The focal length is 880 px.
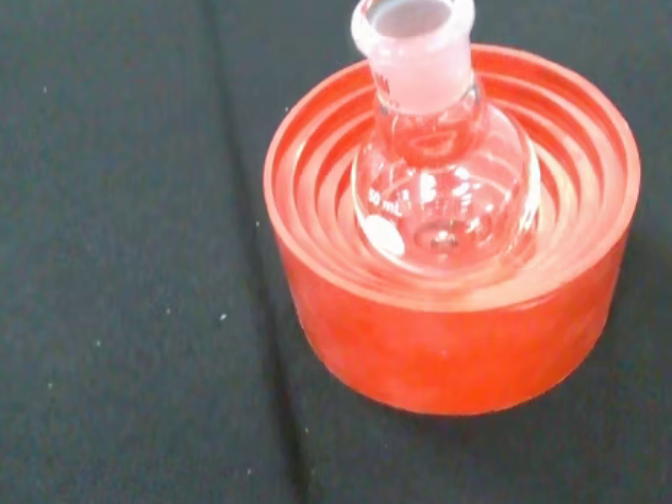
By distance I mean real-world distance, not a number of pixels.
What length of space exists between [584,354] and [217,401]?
0.101 metres

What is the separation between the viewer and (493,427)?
23.4cm

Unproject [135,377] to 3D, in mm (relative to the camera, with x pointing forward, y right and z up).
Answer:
(255, -58, -36)

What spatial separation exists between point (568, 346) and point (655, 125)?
10.6 centimetres

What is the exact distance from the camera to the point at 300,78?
329 mm

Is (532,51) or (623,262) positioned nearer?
(623,262)

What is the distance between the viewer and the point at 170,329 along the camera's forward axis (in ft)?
0.867

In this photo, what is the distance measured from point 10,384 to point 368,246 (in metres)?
0.114

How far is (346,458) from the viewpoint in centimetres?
23.3

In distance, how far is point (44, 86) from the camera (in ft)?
1.116

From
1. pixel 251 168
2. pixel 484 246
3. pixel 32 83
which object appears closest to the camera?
pixel 484 246

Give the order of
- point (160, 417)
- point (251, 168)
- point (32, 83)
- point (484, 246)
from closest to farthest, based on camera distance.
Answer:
1. point (484, 246)
2. point (160, 417)
3. point (251, 168)
4. point (32, 83)

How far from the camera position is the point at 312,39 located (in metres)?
0.342

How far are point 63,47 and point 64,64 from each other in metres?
0.011

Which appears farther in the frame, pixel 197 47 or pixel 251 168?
pixel 197 47

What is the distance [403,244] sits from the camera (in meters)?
0.223

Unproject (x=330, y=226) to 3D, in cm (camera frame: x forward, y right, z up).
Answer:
(23.0, -0.1, 0.7)

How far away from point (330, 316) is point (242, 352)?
4.6cm

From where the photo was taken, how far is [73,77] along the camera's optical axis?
0.342 metres

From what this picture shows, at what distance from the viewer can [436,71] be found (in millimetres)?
195

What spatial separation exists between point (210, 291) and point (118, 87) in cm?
10.8

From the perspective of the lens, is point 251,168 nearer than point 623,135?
No

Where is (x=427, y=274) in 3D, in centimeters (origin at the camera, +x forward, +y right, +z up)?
(22.2, 2.3, -0.6)
